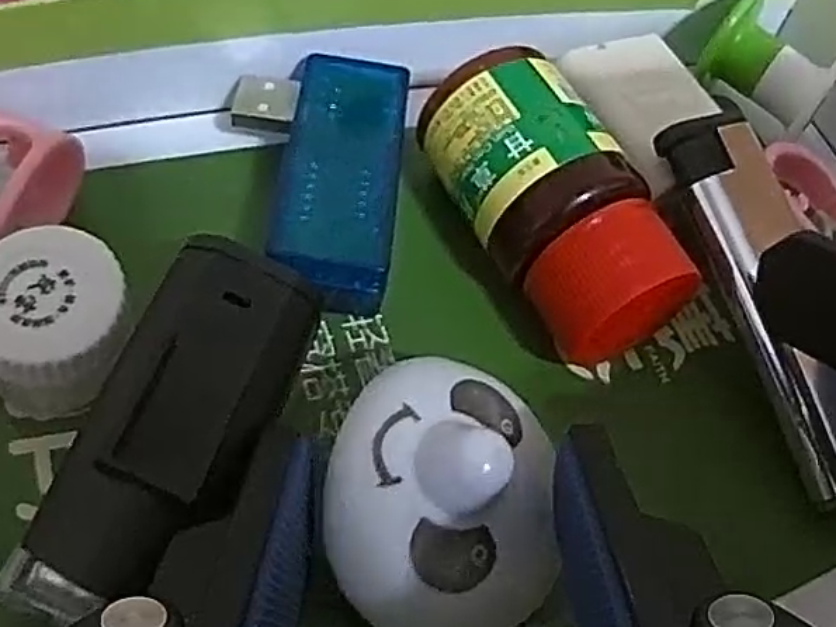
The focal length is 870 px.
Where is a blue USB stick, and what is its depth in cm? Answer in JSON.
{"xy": [337, 175], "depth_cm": 15.4}
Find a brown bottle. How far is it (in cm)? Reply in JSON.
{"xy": [541, 175], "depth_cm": 14.5}
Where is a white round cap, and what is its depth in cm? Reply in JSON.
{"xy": [45, 294], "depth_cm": 12.5}
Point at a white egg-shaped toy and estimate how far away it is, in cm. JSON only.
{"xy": [443, 526], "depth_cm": 11.2}
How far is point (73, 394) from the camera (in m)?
0.126
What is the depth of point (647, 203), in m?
0.148
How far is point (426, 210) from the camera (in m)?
0.173
